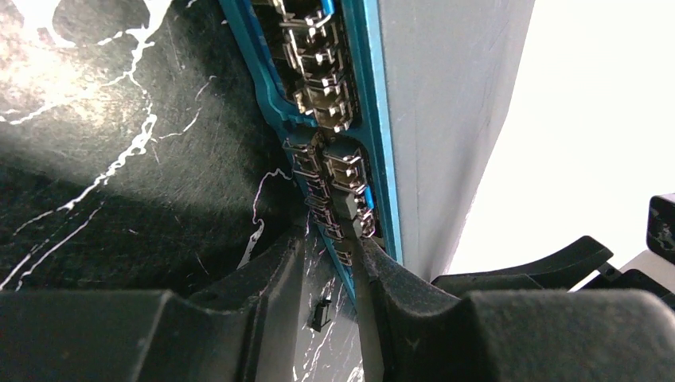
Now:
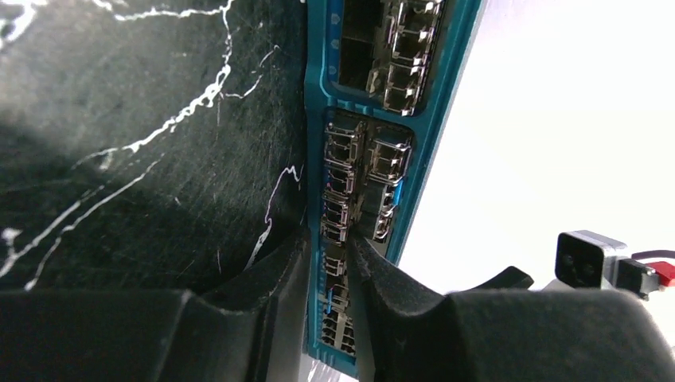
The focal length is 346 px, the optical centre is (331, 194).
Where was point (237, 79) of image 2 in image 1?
[169, 121]
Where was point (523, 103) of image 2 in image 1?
[637, 24]
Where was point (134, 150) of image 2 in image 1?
[69, 207]
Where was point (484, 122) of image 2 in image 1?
[583, 55]
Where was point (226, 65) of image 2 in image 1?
[150, 115]
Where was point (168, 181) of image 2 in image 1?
[116, 220]
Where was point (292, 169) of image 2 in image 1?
[278, 172]
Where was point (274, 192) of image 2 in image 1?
[257, 196]
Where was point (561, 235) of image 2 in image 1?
[653, 199]
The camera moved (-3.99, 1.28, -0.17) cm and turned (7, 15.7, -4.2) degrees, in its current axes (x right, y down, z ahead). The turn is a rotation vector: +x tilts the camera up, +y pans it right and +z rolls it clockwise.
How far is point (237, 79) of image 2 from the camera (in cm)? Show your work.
Match in image 1: (169, 121)
Lens distortion: small
Corrected for the turn = (169, 121) rotated by (-7, -15.7, 4.2) degrees = (44, 138)
Shift in x = 44 - 237 = -193 px
Pixels from centre = 44 - 331 = -287 px
Depth = (focal length × move right - pixels from centre × move ahead) / shift = (346 × (-3.99) - (-287) × (-0.17)) / (-193) = (-1380.54 - 48.79) / (-193) = -1429.33 / (-193) = 7.4 cm
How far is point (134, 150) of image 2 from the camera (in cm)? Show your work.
Match in image 1: (69, 207)
Lens distortion: small
Corrected for the turn = (69, 207) rotated by (-7, -15.7, 4.2) degrees = (-132, 231)
Shift in x = -132 - 134 = -266 px
Pixels from centre = -132 - 331 = -463 px
Depth = (focal length × move right - pixels from centre × move ahead) / shift = (346 × (-3.99) - (-463) × (-0.17)) / (-266) = (-1380.54 - 78.71) / (-266) = -1459.25 / (-266) = 5.5 cm
